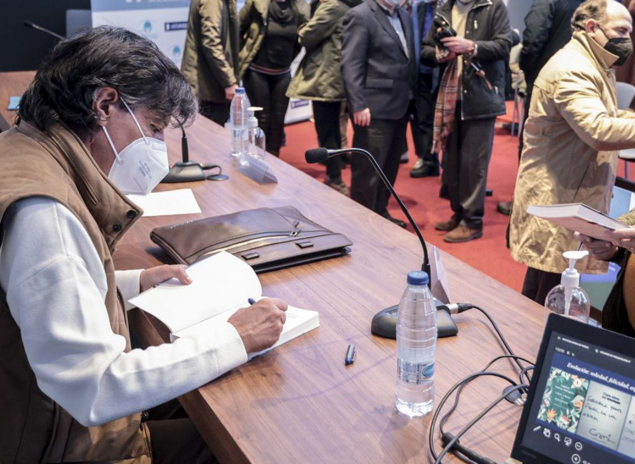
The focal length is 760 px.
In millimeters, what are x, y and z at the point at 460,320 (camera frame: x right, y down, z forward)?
(329, 202, 1728)

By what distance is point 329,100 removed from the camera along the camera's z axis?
197 inches

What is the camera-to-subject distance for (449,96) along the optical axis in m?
4.33

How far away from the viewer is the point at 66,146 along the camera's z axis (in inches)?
55.6

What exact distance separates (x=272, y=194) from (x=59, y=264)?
1.43 metres

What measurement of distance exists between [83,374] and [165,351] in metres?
0.17

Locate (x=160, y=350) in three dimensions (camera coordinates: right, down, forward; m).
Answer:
(-0.28, 0.21, 1.38)

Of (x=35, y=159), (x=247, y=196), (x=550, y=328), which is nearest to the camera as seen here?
(x=550, y=328)

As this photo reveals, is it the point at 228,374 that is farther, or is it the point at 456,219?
the point at 456,219

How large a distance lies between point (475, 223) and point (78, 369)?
3562mm

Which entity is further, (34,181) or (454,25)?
(454,25)

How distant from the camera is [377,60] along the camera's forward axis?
165 inches

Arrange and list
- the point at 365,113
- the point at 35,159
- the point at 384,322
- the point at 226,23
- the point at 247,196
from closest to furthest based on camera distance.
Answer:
the point at 35,159
the point at 384,322
the point at 247,196
the point at 365,113
the point at 226,23

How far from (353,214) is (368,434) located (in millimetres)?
1226

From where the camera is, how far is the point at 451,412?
53.8 inches

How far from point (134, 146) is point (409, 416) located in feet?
2.48

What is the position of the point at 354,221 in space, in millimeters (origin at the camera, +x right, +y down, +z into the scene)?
(118, -35, 2402)

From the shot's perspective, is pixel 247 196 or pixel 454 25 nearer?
pixel 247 196

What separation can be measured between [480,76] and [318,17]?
1.26 metres

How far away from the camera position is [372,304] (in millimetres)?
1798

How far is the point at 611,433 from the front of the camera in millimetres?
1062

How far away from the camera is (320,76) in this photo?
497cm

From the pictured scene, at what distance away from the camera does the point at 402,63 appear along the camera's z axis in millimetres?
4218
